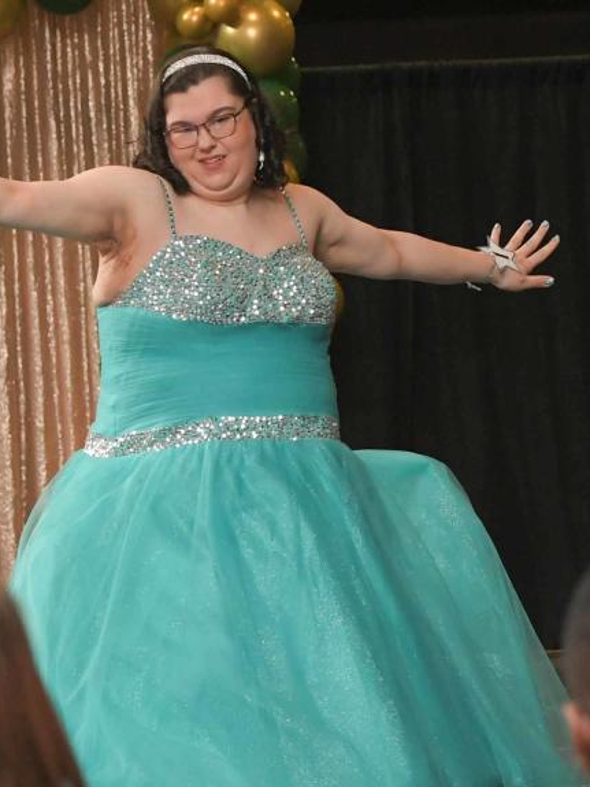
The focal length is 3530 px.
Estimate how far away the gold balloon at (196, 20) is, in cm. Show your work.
Opposite edges: (192, 2), (192, 43)
Actual size: about 12.9 cm
Size in the image = 43 - 2 = 41 px
Depth = focal length * actual size / size in the image = 3530 * 12.9 / 41 = 1110.7 cm
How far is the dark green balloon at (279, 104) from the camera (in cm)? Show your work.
Opposite edges: (268, 78), (294, 129)
Actual size: about 18.1 cm
Size in the image = sqrt((294 - 268)^2 + (129 - 78)^2) = 57 px
Depth = focal length * actual size / size in the image = 3530 * 18.1 / 57 = 1120.9 cm
